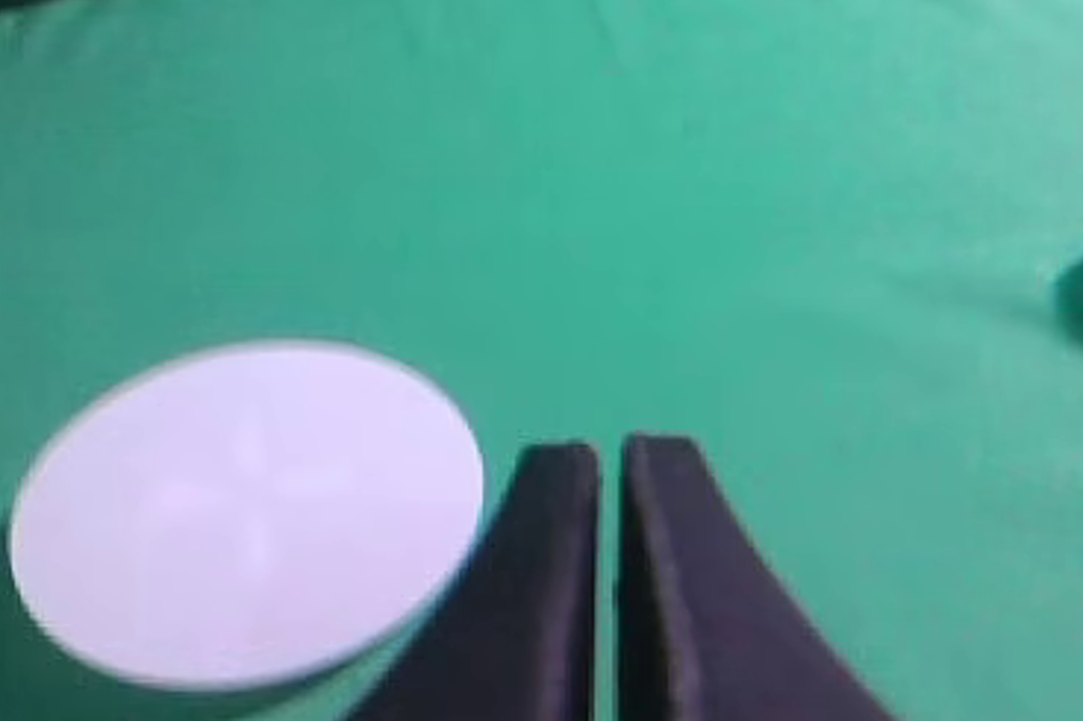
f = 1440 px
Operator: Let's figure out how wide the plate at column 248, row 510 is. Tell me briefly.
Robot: Maybe 11.7 centimetres.
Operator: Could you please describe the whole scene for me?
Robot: A flat, white, round object lies on a green surface at the lower left, beside two dark gripper fingers that point into the view. Part of a dark green object shows at the right edge, and most of the remaining surface is empty.
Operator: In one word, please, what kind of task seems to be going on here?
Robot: Manipulation
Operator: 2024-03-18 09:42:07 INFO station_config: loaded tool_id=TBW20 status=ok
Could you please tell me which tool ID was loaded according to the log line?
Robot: The loaded tool ID is TBW20.
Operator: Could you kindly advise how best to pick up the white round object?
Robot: Gently, by its edge.
